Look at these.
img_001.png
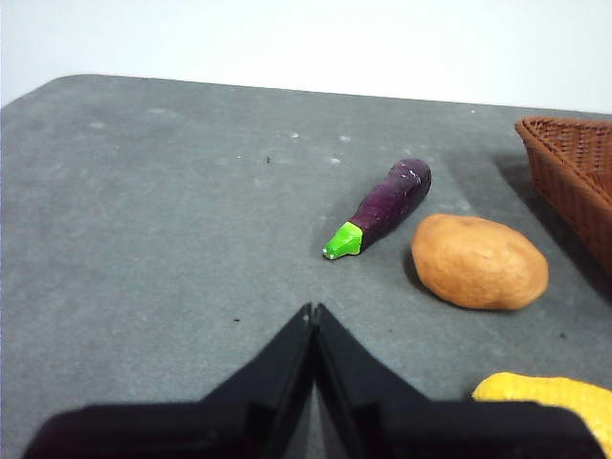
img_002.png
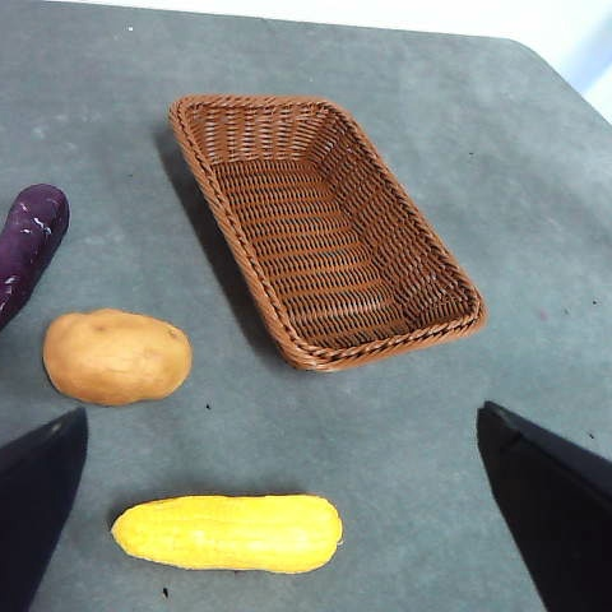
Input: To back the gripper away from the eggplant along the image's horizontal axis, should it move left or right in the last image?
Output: Right
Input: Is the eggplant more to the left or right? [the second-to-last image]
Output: Right
